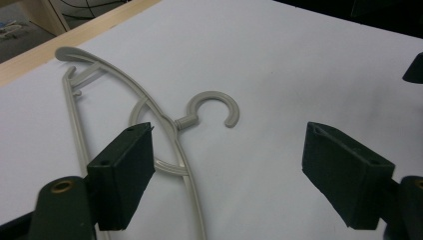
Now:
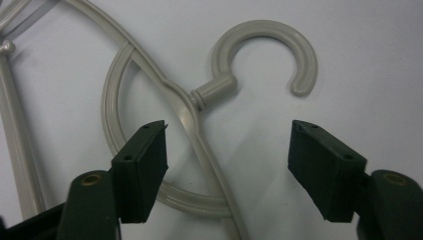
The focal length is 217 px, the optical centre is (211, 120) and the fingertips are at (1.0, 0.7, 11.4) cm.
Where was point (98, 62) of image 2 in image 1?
[126, 104]
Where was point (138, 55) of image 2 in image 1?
[149, 101]
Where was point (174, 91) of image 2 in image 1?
[166, 119]
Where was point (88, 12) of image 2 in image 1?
[124, 78]
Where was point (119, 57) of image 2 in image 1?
[139, 102]
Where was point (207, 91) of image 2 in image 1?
[182, 120]
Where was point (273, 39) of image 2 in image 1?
[218, 100]
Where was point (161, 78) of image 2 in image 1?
[160, 113]
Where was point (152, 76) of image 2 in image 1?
[155, 112]
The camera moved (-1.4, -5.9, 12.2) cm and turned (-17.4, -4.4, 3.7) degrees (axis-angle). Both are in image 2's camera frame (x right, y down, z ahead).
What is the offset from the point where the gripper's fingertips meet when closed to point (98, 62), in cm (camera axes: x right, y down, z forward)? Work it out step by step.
Match in image 1: (126, 104)
Lens distortion: small
Without the rotation = (126, 104) rotated by (17.4, 4.4, -3.7) degrees = (137, 41)
Shift in x = 137 - 98 = 39 px
Pixels from centre = 137 - 211 = -74 px
Depth = (focal length · move right - pixels from centre · move ahead) / shift = (217 · (-1.4) - (-74) · 12.2) / 39 = (-303.8 - (-902.8)) / 39 = 599 / 39 = 15.4 cm
Right of the camera = (x - centre x) · depth / focal length = (98 - 211) · 15.4 / 217 = -8.0 cm
Down from the camera = (y - centre y) · depth / focal length = (62 - 120) · 15.4 / 217 = -4.1 cm
From the fingertips = (right, down, depth) - fingertips = (-8.0, -4.1, 15.4) - (1.0, 0.7, 11.4) = (-9.0, -4.8, 4.0) cm
Between the fingers? no
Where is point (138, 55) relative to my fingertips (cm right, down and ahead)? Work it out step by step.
Match in image 1: (149, 101)
Lens distortion: small
Without the rotation = (149, 101) rotated by (17.4, 4.4, -3.7) degrees = (160, 36)
Shift in x = 160 - 138 = 22 px
Pixels from centre = 160 - 211 = -51 px
Depth = (focal length · move right - pixels from centre · move ahead) / shift = (217 · (-1.4) - (-51) · 12.2) / 22 = (-303.8 - (-622.2)) / 22 = 318.4 / 22 = 14.5 cm
Right of the camera = (x - centre x) · depth / focal length = (138 - 211) · 14.5 / 217 = -4.9 cm
Down from the camera = (y - centre y) · depth / focal length = (55 - 120) · 14.5 / 217 = -4.3 cm
From the fingertips = (right, down, depth) - fingertips = (-4.9, -4.3, 14.5) - (1.0, 0.7, 11.4) = (-5.9, -5.0, 3.1) cm
Between the fingers? no
